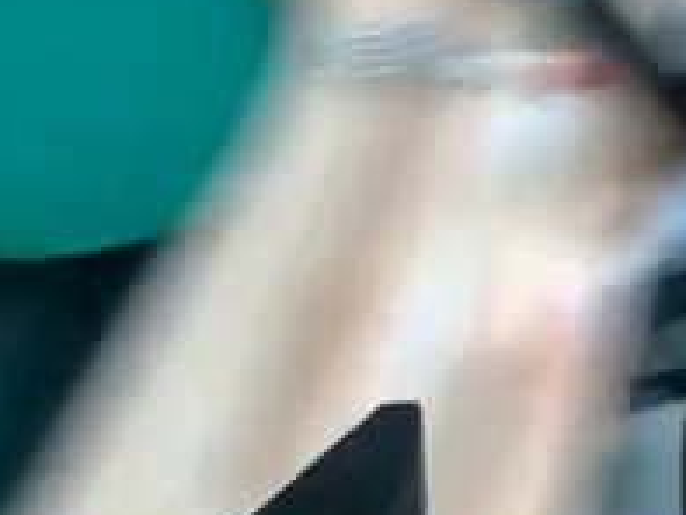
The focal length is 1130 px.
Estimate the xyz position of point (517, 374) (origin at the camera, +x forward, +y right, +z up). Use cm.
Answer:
(53.4, 8.4, -5.6)

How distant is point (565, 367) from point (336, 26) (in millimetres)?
201

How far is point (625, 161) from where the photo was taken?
2.121 feet

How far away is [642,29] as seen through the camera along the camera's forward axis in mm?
674

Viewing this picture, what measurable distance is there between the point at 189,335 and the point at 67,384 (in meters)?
0.053

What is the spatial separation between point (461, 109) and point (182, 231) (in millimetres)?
189

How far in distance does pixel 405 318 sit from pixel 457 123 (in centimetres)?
11.7

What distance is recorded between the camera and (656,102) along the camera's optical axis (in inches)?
27.04

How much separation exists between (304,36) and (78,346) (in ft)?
0.626

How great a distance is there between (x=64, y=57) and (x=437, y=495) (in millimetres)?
231

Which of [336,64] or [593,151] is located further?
[593,151]

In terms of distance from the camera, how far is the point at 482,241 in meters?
0.549

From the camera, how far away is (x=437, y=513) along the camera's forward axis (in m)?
0.475

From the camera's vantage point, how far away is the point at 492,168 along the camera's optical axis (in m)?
0.569

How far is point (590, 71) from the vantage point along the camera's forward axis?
0.650 metres

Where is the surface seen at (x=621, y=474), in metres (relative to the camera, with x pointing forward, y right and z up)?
(0.557, 0.141, -0.110)

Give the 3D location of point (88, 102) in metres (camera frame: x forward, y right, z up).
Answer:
(0.420, -0.091, 0.056)

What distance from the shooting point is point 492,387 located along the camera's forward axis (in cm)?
52.1

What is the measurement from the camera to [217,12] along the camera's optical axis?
18.24 inches
